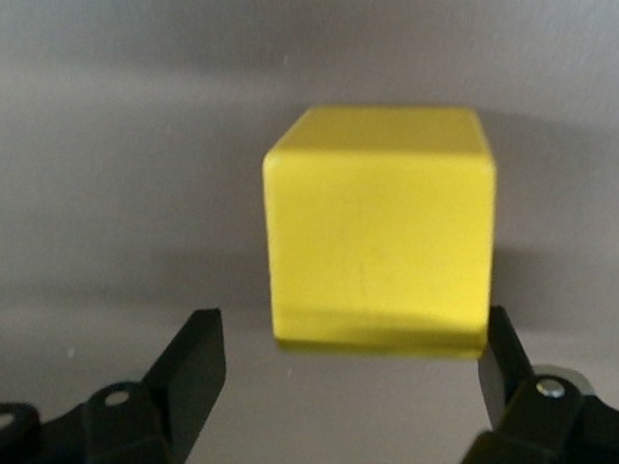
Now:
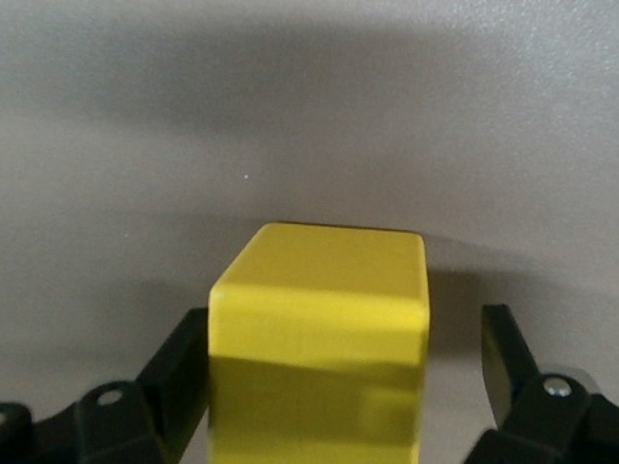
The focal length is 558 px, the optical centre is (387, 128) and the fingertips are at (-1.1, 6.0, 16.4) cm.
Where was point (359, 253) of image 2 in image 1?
[412, 123]
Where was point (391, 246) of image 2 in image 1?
[443, 117]
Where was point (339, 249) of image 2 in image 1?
[391, 122]
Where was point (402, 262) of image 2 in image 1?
[458, 127]
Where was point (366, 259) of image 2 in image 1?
[421, 128]
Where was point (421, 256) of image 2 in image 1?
[476, 123]
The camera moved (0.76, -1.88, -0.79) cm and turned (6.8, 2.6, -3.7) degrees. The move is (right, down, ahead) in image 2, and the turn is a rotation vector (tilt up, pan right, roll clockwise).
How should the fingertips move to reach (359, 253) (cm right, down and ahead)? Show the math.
Match in image 1: (412, 123)
Lens distortion: small
With the camera's turn undone = (412, 123) rotated by (-6.8, -2.6, 3.7) degrees = (385, 190)
Parallax in y = 190 - 253 = -63 px
Pixels from centre = 190 - 128 = 62 px
Depth = (focal length * move down - pixels from centre * move ahead) / parallax = (558 * (-1.88) - 62 * (-0.79)) / (-63) = (-1049.04 - (-48.98)) / (-63) = -1000.06 / (-63) = 15.9 cm
Right of the camera = (x - centre x) * depth / focal length = (359 - 387) * 15.9 / 558 = -0.8 cm
Down from the camera = (y - centre y) * depth / focal length = (253 - 128) * 15.9 / 558 = 3.6 cm
From the fingertips = (right, down, depth) - fingertips = (-0.8, 3.6, 15.9) - (-1.1, 6.0, 16.4) = (0.3, -2.4, -0.5) cm
Would the fingertips close on that exact spot? no
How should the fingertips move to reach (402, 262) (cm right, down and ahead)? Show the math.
Match in image 1: (458, 127)
Lens distortion: small
With the camera's turn undone = (458, 127) rotated by (-6.8, -2.6, 3.7) degrees = (431, 197)
Parallax in y = 197 - 262 = -65 px
Pixels from centre = 197 - 128 = 69 px
Depth = (focal length * move down - pixels from centre * move ahead) / parallax = (558 * (-1.88) - 69 * (-0.79)) / (-65) = (-1049.04 - (-54.51)) / (-65) = -994.53 / (-65) = 15.3 cm
Right of the camera = (x - centre x) * depth / focal length = (402 - 387) * 15.3 / 558 = 0.4 cm
Down from the camera = (y - centre y) * depth / focal length = (262 - 128) * 15.3 / 558 = 3.7 cm
From the fingertips = (right, down, depth) - fingertips = (0.4, 3.7, 15.3) - (-1.1, 6.0, 16.4) = (1.5, -2.3, -1.1) cm
Would the fingertips close on that exact spot? no
